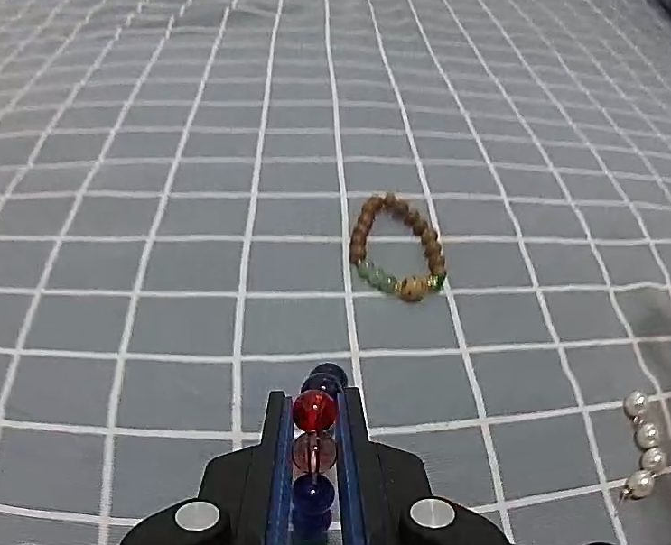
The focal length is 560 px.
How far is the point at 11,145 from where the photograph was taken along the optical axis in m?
0.326

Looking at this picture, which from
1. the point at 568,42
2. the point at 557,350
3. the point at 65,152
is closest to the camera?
the point at 557,350

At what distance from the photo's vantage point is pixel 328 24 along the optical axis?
0.513 metres

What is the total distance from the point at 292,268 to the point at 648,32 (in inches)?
27.87

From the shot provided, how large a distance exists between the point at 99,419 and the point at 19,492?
4.5 cm

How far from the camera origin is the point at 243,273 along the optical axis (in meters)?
0.266

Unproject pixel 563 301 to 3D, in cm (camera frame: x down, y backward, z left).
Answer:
(1.5, -27.4, -11.9)

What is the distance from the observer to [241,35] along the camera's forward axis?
47.7 cm

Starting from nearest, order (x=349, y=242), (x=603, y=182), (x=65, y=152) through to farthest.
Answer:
1. (x=349, y=242)
2. (x=65, y=152)
3. (x=603, y=182)

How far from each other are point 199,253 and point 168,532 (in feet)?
0.703

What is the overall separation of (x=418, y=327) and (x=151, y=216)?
0.501 ft

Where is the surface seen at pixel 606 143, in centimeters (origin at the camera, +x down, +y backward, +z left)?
(-10.5, -40.8, -22.2)

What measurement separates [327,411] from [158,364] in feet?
0.413

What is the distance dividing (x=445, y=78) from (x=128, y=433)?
1.280ft

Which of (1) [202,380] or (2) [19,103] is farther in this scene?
(2) [19,103]

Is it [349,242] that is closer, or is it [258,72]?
[349,242]

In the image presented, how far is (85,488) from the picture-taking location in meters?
0.181

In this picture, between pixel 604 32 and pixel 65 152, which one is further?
pixel 604 32

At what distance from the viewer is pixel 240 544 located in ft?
0.234

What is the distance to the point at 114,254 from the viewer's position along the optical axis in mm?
265

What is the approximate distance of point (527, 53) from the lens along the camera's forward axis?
52.8 cm

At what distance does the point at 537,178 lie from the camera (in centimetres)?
35.5

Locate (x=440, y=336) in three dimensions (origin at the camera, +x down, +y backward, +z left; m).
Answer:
(0.029, -0.250, -0.048)
